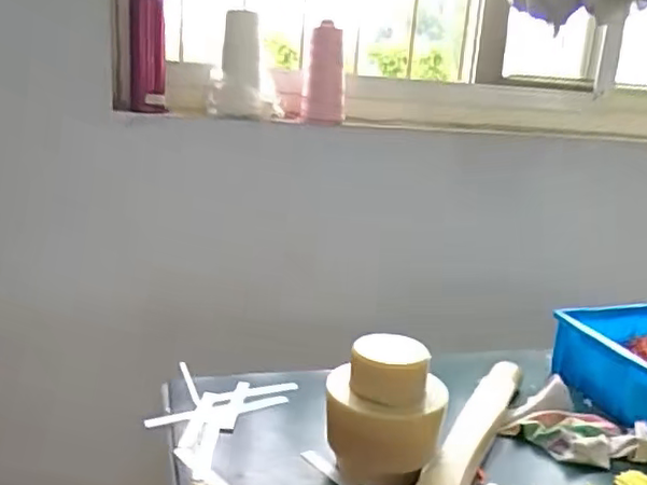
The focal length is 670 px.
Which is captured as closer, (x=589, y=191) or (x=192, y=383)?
(x=192, y=383)

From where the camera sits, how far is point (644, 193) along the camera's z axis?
5.140ft

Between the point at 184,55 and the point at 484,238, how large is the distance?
93.2 cm

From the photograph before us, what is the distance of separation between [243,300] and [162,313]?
0.256m

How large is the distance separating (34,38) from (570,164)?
1.146 metres

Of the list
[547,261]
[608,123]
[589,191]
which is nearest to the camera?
[608,123]

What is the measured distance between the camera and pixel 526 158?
1.458m

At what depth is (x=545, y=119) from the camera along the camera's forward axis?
1374 millimetres

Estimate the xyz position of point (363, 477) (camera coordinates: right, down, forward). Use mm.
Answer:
(36, 212, 589)

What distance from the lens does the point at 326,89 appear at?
1168 mm

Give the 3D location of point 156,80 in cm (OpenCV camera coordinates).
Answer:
(-25.9, -24.9, 105.8)

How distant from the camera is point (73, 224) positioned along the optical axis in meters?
1.899

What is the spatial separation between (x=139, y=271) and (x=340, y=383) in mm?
1435

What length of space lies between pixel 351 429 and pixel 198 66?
75.1 cm

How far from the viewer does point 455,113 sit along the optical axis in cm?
131.5

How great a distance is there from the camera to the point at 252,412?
715 mm

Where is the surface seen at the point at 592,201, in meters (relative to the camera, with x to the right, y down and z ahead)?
(0.632, -0.095, 1.578)

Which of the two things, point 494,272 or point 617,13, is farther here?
point 494,272

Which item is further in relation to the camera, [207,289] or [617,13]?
[207,289]

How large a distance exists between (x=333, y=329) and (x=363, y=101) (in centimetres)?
92.6

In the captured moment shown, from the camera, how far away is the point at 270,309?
77.75 inches

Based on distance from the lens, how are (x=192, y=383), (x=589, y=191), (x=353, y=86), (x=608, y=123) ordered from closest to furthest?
(x=192, y=383) < (x=353, y=86) < (x=608, y=123) < (x=589, y=191)

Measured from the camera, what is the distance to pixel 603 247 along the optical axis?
1687 millimetres
